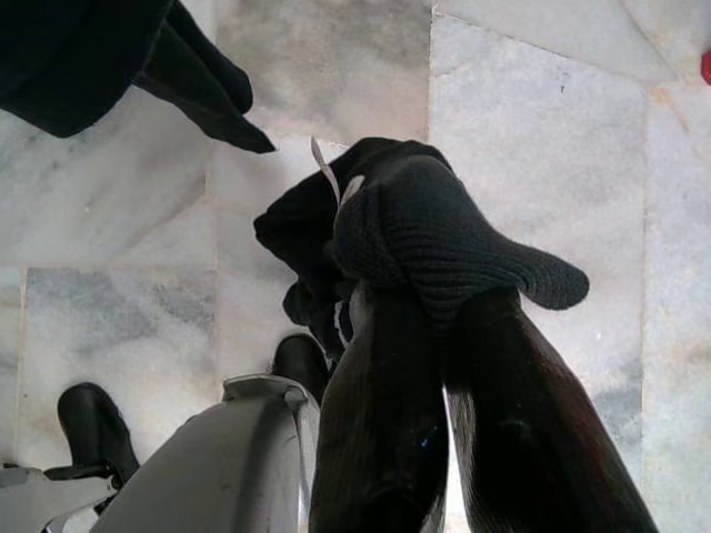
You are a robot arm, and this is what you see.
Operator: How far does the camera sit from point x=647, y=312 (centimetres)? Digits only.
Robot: 67.2
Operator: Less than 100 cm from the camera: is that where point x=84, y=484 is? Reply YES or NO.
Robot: YES.
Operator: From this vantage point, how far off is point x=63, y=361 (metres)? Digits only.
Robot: 0.622
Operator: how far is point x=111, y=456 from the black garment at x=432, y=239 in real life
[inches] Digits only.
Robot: 26.2
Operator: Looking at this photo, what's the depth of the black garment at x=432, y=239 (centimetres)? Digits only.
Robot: 7.6
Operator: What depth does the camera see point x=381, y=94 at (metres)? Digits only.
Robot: 0.661
